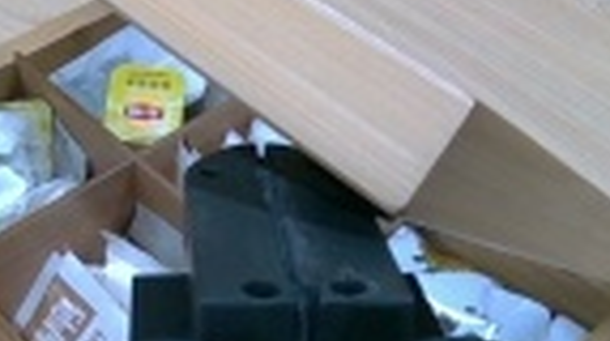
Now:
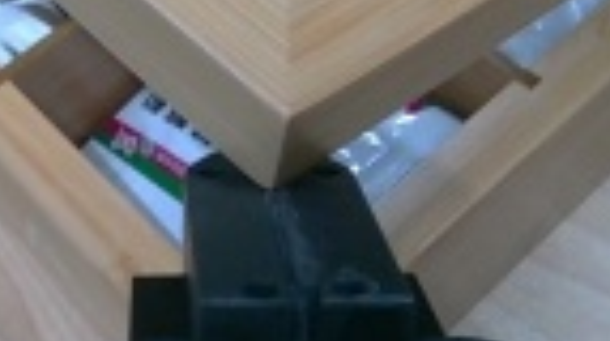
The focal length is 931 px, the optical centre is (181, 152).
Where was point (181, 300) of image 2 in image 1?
on the gripper
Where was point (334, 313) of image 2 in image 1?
on the gripper
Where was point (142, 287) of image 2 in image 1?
on the gripper
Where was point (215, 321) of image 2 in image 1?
on the gripper
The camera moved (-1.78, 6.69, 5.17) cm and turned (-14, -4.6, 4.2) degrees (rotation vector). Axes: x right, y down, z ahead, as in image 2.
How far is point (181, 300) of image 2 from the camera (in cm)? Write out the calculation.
Same point in image 1: it moves with the camera, so can't triangulate
Depth: about 8.8 cm
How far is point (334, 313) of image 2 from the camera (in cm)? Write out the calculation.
Same point in image 1: it moves with the camera, so can't triangulate
Depth: about 7.6 cm
